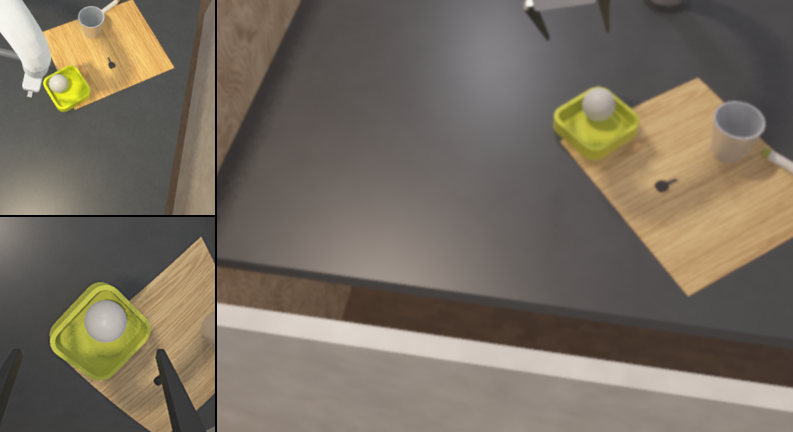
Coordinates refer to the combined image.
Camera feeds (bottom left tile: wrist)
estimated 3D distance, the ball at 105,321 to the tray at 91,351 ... 8.6 centimetres
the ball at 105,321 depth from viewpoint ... 25.3 centimetres
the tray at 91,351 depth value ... 32.3 centimetres
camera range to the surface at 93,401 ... 36.5 centimetres
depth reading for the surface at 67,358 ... 29.1 centimetres
